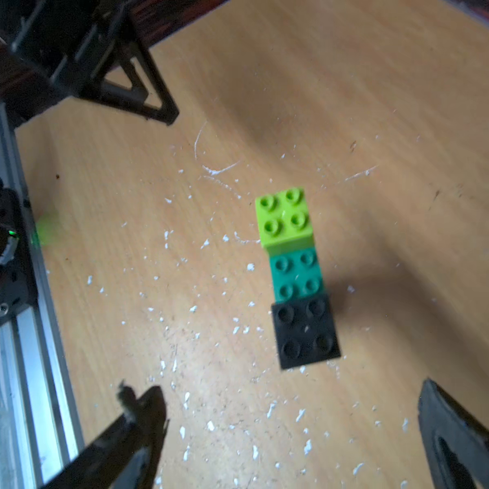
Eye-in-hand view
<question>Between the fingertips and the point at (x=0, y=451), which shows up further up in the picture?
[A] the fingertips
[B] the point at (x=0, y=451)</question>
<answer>A</answer>
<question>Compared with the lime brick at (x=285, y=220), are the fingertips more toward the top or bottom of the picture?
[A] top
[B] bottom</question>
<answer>B</answer>
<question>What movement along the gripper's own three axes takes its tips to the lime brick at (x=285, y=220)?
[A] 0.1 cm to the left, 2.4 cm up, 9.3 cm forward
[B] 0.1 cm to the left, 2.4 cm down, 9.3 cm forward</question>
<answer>A</answer>
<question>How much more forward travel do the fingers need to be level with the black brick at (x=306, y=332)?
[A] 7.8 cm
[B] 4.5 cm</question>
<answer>B</answer>
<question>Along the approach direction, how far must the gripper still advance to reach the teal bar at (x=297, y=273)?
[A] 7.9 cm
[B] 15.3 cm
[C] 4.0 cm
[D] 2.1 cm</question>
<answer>A</answer>
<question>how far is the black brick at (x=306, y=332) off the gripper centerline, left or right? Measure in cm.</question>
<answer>1.0 cm to the right</answer>
